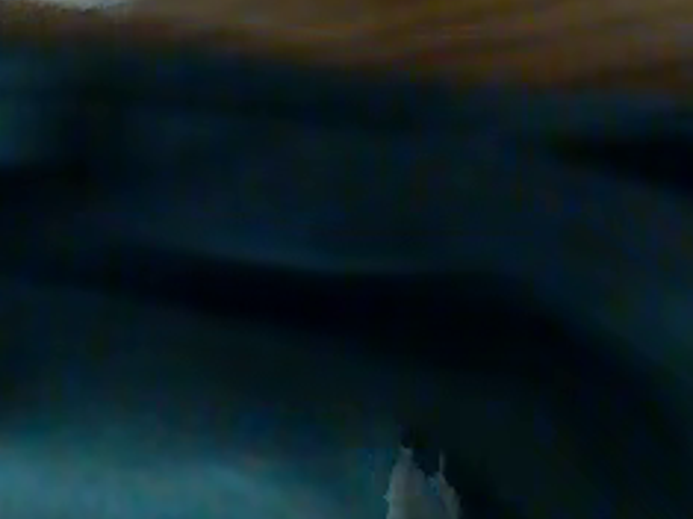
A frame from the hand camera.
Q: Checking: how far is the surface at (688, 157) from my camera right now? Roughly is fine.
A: ~0.11 m
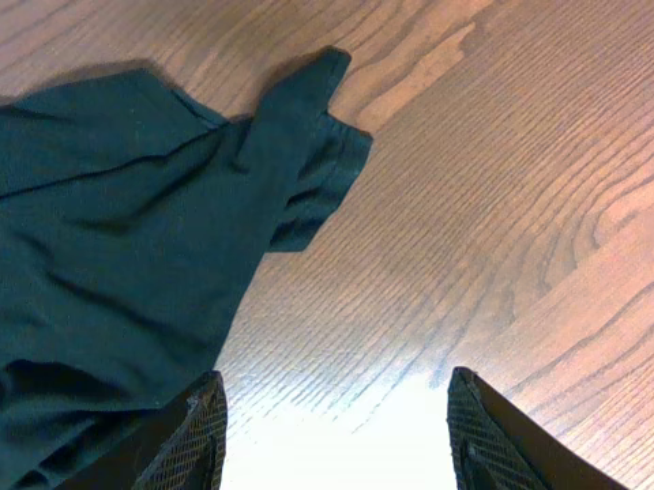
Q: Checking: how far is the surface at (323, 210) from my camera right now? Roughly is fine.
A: ~0.32 m
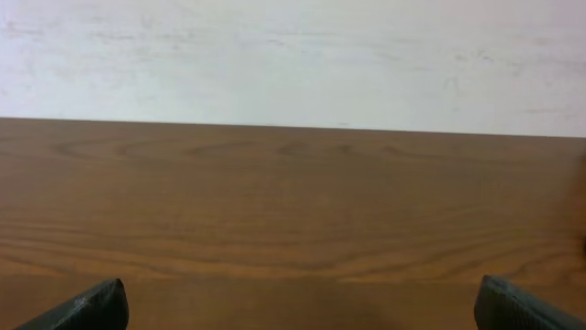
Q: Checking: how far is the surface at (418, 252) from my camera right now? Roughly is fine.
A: ~0.35 m
